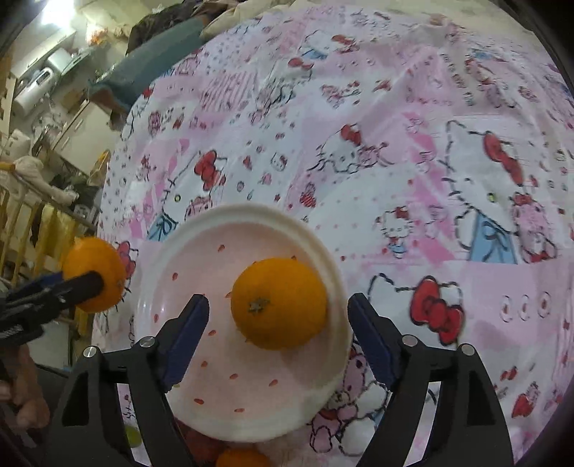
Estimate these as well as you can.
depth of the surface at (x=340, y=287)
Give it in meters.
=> Close to 0.136 m.
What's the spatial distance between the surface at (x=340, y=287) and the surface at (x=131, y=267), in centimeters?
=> It comes to 24.4 cm.
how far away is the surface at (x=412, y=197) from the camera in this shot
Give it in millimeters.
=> It's roughly 146 mm from the lens.
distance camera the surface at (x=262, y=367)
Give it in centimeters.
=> 15.4 cm.
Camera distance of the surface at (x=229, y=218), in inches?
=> Depth: 7.5 in.
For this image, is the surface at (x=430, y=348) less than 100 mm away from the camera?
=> Yes
